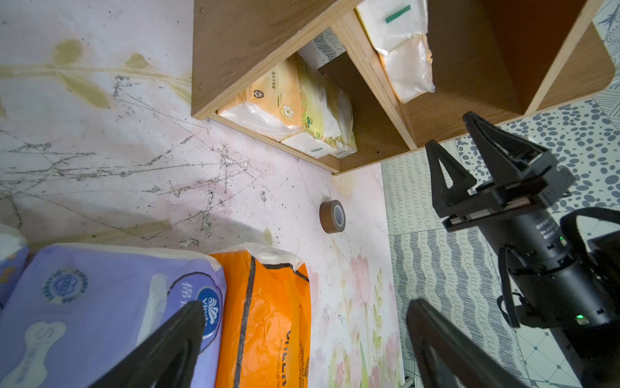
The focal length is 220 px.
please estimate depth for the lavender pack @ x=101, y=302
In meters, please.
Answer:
0.110 meters.
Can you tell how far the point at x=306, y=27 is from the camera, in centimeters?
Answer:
14.8 centimeters.
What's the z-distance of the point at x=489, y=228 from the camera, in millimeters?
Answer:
225 millimeters.
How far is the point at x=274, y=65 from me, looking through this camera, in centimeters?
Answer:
17.7 centimeters.
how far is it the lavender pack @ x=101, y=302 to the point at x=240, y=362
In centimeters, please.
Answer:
8.6 centimeters.
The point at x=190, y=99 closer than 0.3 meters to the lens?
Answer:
Yes.
